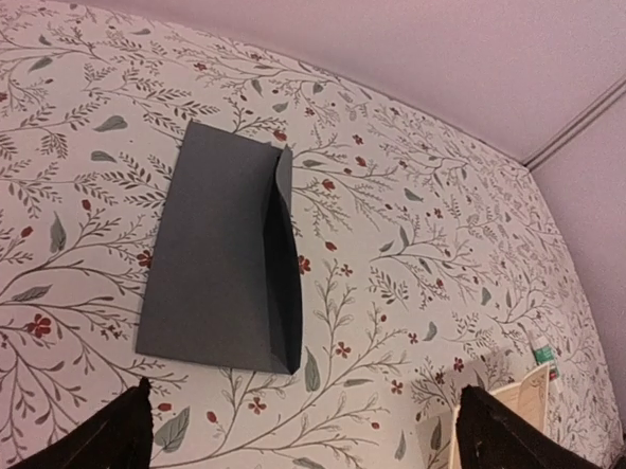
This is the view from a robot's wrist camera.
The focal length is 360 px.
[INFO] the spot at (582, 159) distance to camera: 72.1 cm
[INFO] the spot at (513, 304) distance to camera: 45.2 cm
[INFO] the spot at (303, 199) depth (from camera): 34.5 cm
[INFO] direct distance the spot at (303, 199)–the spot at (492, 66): 48.4 cm
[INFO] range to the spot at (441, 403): 30.4 cm
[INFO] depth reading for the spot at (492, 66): 55.7 cm
